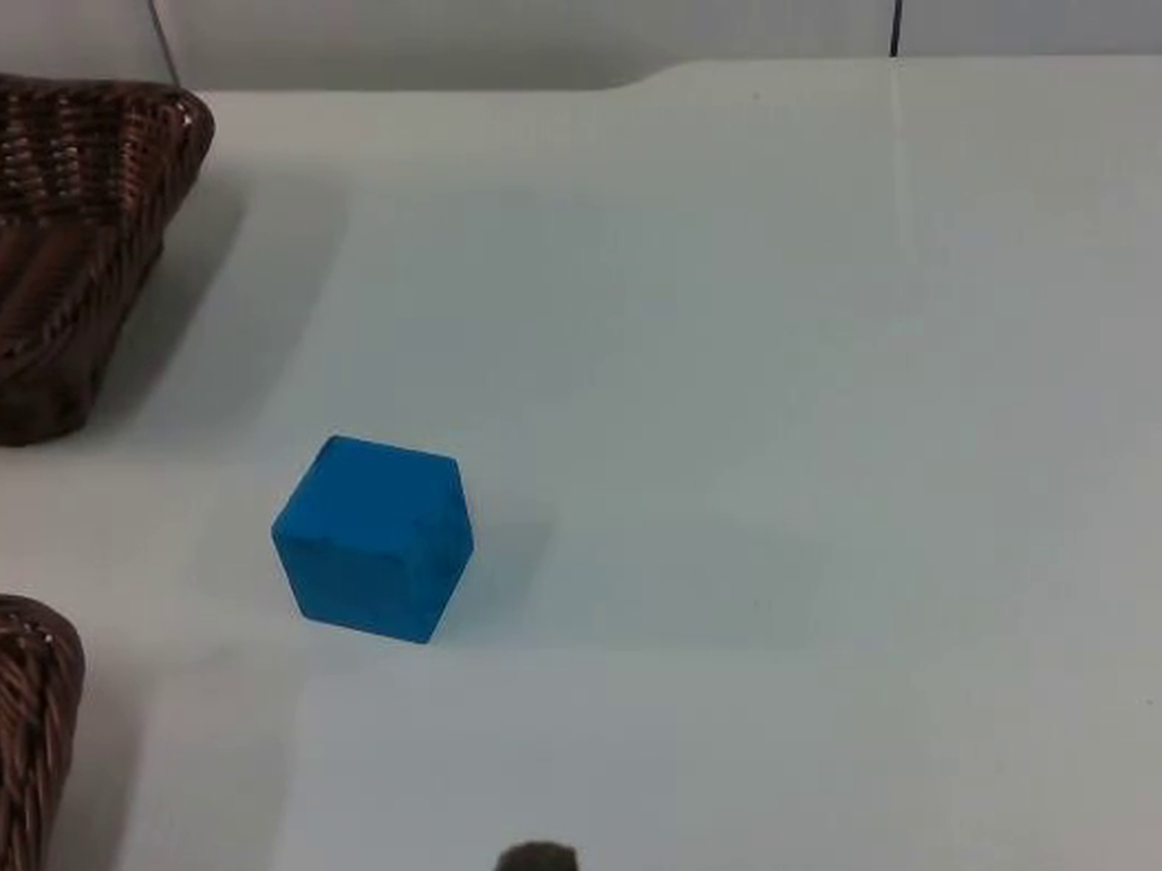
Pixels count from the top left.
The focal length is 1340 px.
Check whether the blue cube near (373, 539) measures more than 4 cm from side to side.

Yep.

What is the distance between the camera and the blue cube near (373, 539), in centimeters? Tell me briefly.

The estimated depth of the blue cube near (373, 539) from the camera is 45.0 cm.

